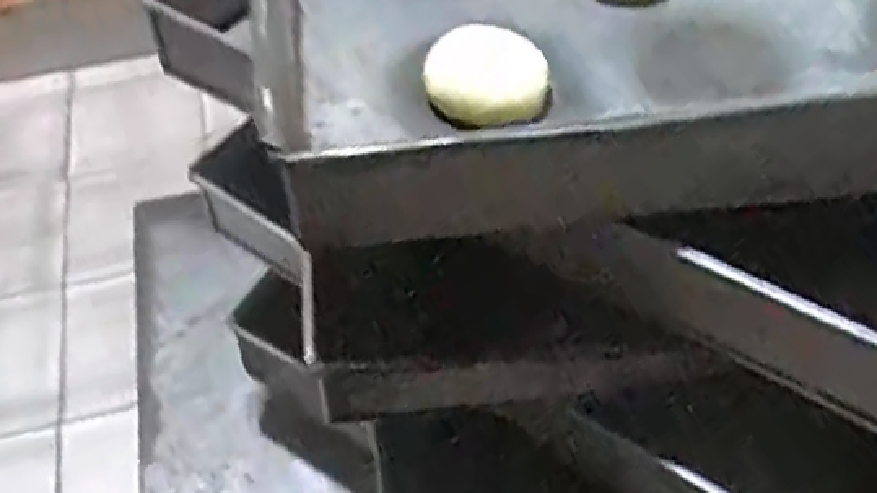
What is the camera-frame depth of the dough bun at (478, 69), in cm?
46.4
